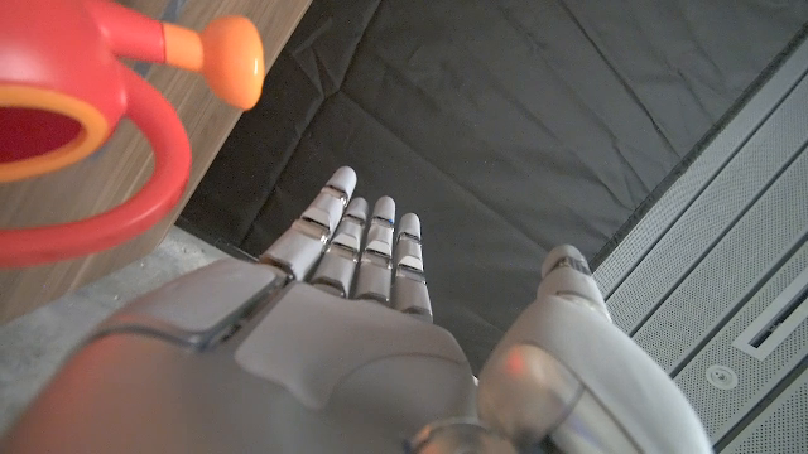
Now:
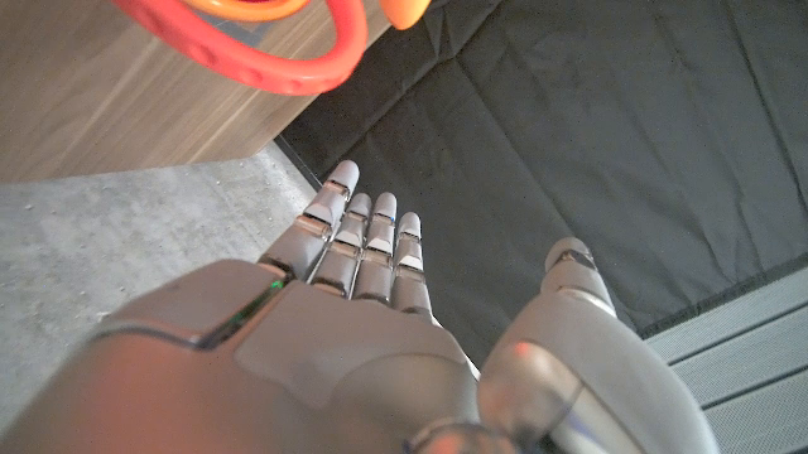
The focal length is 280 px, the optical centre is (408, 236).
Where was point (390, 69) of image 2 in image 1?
[279, 118]
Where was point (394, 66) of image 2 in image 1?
[282, 113]
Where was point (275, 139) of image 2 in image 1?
[177, 223]
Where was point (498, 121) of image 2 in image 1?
[399, 137]
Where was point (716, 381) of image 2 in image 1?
[652, 288]
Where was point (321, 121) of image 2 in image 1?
[223, 189]
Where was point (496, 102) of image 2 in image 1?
[392, 120]
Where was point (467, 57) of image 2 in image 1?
[352, 86]
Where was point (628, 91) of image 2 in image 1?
[501, 78]
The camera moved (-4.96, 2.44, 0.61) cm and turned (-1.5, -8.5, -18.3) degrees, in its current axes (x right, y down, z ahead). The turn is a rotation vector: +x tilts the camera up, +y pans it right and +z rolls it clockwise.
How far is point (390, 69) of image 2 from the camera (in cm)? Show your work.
Same point in image 1: (279, 118)
Lens distortion: small, but non-square pixels can throw off triangulation
Estimated depth ≈ 54.1 cm
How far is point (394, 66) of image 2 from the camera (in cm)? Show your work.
Same point in image 1: (282, 113)
Lens distortion: small, but non-square pixels can throw off triangulation
Estimated depth ≈ 53.9 cm
